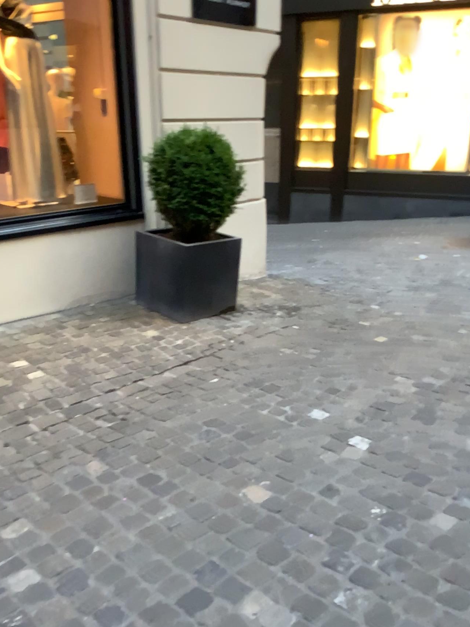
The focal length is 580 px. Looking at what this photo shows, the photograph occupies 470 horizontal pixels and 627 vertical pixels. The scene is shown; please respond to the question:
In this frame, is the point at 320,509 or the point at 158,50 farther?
the point at 158,50

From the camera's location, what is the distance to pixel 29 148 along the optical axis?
14.5 feet

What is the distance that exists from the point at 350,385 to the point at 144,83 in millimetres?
2917

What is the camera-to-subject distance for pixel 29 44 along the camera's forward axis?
4.30m

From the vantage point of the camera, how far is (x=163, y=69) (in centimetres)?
471

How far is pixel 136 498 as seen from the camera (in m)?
2.21

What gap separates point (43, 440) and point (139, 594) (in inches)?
46.8

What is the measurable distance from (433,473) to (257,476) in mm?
703

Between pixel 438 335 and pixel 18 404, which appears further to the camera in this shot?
pixel 438 335

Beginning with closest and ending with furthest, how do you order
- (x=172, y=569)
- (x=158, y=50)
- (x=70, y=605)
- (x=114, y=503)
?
(x=70, y=605)
(x=172, y=569)
(x=114, y=503)
(x=158, y=50)

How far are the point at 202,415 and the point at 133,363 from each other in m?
0.90

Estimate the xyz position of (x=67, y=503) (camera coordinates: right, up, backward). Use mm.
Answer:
(-630, -718, -2189)

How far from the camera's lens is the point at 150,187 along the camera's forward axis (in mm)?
4285

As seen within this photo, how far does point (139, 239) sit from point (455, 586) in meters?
3.31

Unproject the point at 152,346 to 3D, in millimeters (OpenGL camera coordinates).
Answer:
(-554, -227, -3927)

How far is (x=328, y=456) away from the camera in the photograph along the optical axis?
247cm

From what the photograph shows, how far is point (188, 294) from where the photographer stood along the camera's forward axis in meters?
4.46

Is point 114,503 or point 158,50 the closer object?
point 114,503

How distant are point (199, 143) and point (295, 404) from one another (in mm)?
2200

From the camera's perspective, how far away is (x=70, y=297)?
178 inches

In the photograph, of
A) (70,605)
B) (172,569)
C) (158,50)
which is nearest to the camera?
(70,605)

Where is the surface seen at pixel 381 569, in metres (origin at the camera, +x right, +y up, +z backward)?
(0.45, -0.79, -1.78)

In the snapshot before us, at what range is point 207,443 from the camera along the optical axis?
262 centimetres
